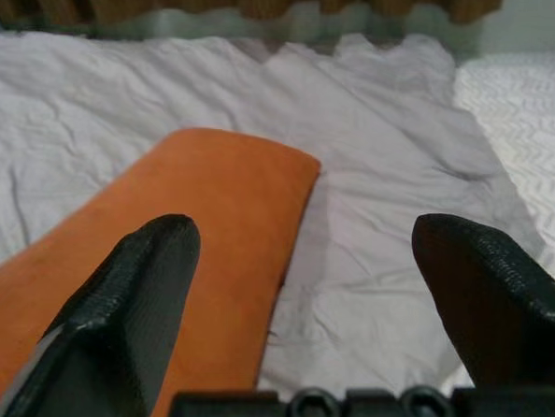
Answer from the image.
the point at (221, 63) to the point at (387, 282) dist (mm): 683
the point at (474, 43) / the point at (177, 303) distance (mm): 1040
the point at (177, 303) depth (mm): 86
the point at (387, 282) vs the point at (25, 51) closest: point at (387, 282)
depth at the point at (227, 286) (mm): 289
estimated depth of the point at (474, 43) (mm): 895
